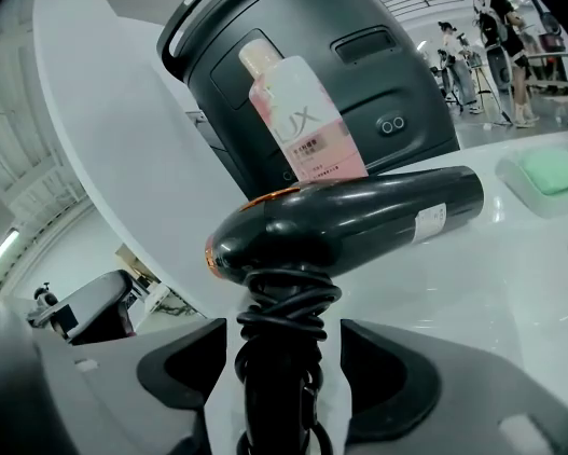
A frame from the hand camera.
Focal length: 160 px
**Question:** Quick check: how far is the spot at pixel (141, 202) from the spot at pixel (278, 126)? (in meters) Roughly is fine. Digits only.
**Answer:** 0.24

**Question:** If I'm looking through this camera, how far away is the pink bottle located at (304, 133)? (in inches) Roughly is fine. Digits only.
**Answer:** 5

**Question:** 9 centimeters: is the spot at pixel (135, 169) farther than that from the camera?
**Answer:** yes

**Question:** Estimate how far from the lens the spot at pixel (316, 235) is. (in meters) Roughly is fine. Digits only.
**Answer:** 0.09

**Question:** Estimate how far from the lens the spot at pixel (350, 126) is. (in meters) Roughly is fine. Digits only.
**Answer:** 0.28

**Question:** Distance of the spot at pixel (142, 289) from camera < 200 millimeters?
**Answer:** no

